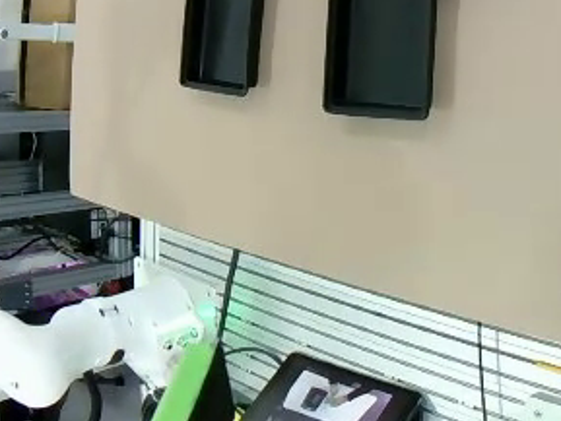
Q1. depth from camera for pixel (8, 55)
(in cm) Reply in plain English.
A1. Around 288.2 centimeters.

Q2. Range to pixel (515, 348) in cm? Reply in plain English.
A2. Roughly 82.3 centimeters from the viewpoint.

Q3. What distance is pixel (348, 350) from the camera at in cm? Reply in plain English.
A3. The camera is 101.9 centimeters from pixel (348, 350).

